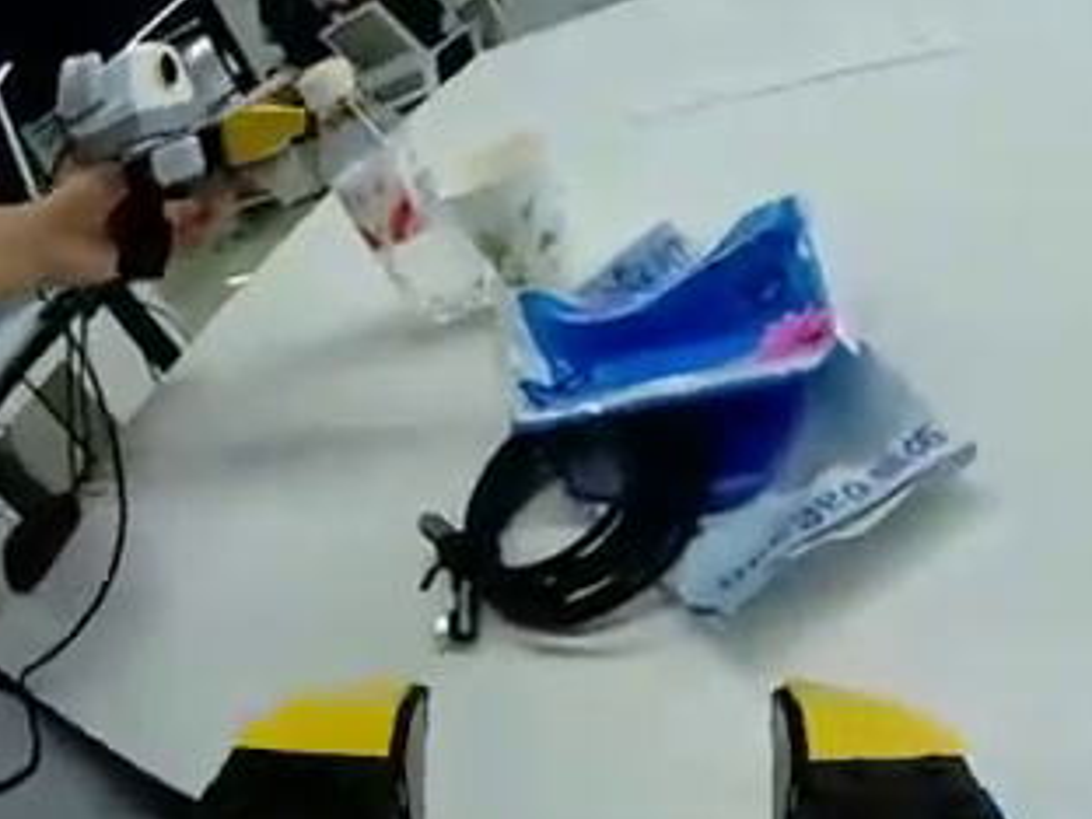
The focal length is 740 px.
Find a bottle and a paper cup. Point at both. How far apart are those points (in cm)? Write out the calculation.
Bottle: pixel (390, 197), depth ~ 41.0 cm
Paper cup: pixel (505, 208), depth ~ 39.4 cm
Difference in the image plane ~ 7.1 cm
Depth difference = 41.0 - 39.4 = 1.6 cm
Distance = sqrt(difference in the image plane**2 + depth difference**2) = sqrt(7.1**2 + 1.6**2) = 7.3 cm
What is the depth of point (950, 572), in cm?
20.2
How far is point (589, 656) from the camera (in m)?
0.237
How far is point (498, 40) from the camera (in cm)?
354.4
